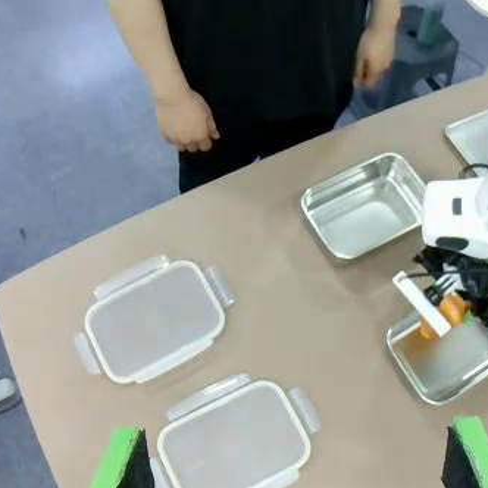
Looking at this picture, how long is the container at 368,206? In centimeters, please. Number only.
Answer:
18.0
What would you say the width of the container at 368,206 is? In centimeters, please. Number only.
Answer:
12.4
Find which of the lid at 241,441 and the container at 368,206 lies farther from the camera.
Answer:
container
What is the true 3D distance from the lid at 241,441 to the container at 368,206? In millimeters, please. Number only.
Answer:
406
